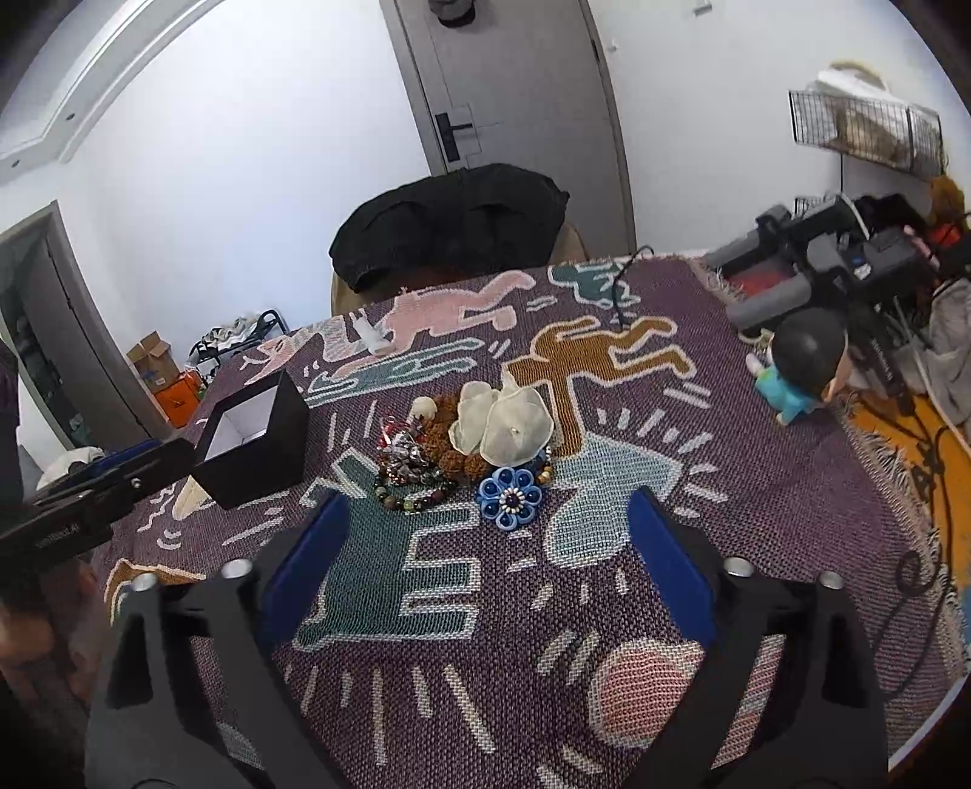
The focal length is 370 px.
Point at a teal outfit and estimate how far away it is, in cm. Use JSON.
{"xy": [783, 396], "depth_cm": 21.4}
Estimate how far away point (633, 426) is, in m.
0.266
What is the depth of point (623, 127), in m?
1.294
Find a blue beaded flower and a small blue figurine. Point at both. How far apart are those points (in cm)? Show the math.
Blue beaded flower: at (507, 497), depth ≈ 22.4 cm
Small blue figurine: at (797, 360), depth ≈ 18.6 cm
Difference in the image plane ≈ 21.4 cm
Depth difference = 22.4 − 18.6 = 3.8 cm
Distance = √(difference in the image plane² + depth difference²) = √(21.4² + 3.8²) = 21.7 cm
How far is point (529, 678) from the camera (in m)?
0.146
